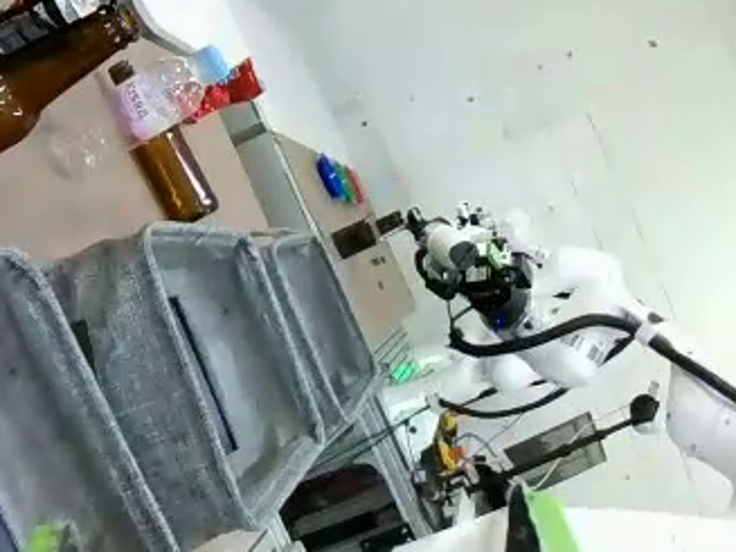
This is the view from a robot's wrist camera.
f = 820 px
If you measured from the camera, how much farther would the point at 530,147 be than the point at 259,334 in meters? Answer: 2.54 metres
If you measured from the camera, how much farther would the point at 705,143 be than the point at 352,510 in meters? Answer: 0.66 metres
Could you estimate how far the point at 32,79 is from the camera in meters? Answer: 0.39 metres
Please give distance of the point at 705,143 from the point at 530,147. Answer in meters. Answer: 0.74 metres
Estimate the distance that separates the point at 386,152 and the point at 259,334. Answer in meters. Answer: 2.75 metres
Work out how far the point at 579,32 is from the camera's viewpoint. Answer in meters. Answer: 3.23 metres
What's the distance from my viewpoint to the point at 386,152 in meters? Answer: 3.46 metres
